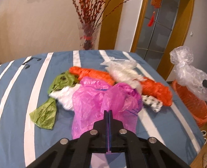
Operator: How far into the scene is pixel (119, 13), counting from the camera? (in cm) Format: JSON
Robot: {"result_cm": 66.4}
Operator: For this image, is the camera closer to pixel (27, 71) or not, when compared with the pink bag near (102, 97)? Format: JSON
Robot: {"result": false}
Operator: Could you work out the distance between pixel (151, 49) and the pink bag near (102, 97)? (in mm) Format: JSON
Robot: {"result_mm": 1615}
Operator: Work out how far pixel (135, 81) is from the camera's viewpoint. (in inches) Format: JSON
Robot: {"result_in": 8.6}
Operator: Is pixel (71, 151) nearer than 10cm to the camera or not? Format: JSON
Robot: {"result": true}
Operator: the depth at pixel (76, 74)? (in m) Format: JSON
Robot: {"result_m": 0.273}
